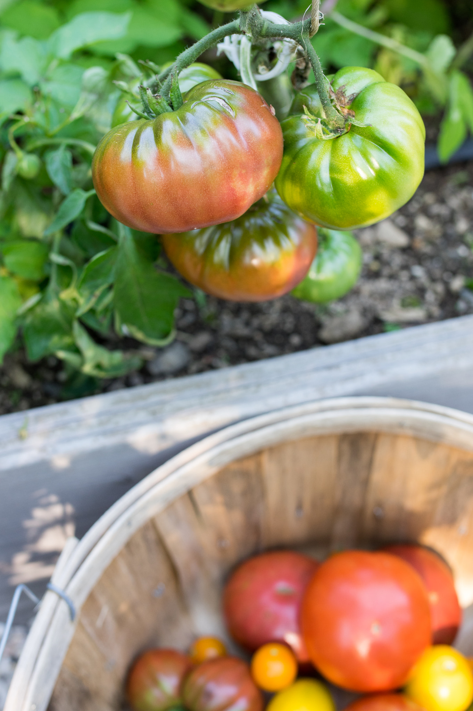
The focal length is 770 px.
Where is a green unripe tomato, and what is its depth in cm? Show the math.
Location: (352, 155)
Edges: (308, 219), (397, 86)
Size in the image = sqrt((397 - 308)^2 + (219 - 86)^2) = 160 px
Real size ≈ 7.2 cm
Distance from the camera = focal length * real size / size in the image = 770 * 7.2 / 160 = 34.6 cm
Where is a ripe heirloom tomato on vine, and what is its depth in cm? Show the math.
Location: (190, 160)
Edges: (100, 199), (278, 124)
Size in the image = sqrt((278 - 100)^2 + (199 - 124)^2) = 193 px
Real size ≈ 8.3 cm
Distance from the camera = focal length * real size / size in the image = 770 * 8.3 / 193 = 33.1 cm
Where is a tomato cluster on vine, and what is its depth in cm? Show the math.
Location: (240, 167)
Edges: (95, 184), (422, 173)
Size in the image = sqrt((422 - 95)^2 + (184 - 173)^2) = 327 px
Real size ≈ 14.7 cm
Distance from the camera = focal length * real size / size in the image = 770 * 14.7 / 327 = 34.6 cm
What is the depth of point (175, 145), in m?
0.33
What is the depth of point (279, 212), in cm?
44.4
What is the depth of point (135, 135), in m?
0.33
